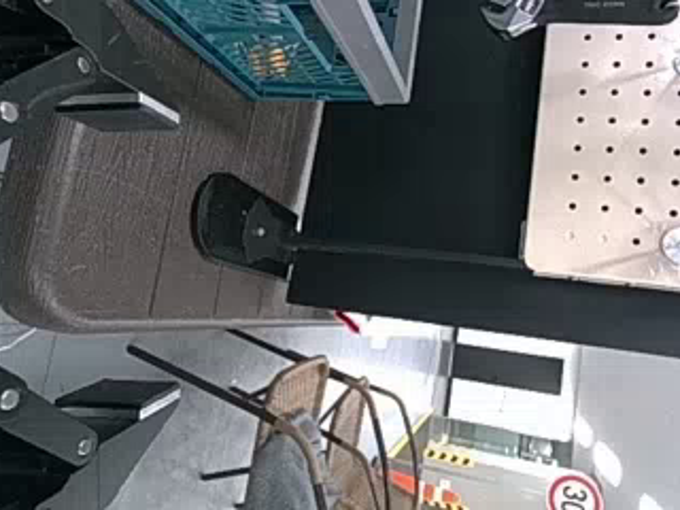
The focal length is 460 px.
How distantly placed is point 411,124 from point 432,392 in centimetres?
518.9

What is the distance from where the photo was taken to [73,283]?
303mm

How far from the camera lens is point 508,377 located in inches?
192.70

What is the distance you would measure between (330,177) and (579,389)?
447.2 cm

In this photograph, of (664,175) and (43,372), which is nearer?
(664,175)

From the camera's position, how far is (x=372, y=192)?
0.533 m

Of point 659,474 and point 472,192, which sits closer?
point 472,192

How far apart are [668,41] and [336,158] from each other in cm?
36.3

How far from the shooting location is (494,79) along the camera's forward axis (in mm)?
498

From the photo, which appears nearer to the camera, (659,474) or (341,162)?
(341,162)

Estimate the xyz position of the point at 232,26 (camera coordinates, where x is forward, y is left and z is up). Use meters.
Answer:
(0.349, 0.079, 0.170)

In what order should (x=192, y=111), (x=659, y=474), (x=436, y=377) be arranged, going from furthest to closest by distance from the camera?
1. (x=436, y=377)
2. (x=659, y=474)
3. (x=192, y=111)

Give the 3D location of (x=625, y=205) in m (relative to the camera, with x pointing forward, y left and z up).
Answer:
(0.414, -0.273, 0.048)

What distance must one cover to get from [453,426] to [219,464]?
3853 millimetres

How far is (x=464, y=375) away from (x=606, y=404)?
1516 millimetres

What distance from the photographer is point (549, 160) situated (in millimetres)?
443

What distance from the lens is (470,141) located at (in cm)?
49.8

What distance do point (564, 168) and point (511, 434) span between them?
5041 mm

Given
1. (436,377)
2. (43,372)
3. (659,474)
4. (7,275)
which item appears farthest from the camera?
(436,377)

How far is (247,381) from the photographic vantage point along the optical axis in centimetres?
196.5

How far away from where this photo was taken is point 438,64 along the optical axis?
0.526 m

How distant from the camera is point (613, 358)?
408.7cm

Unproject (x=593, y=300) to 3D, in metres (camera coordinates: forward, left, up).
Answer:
(0.438, -0.253, -0.046)
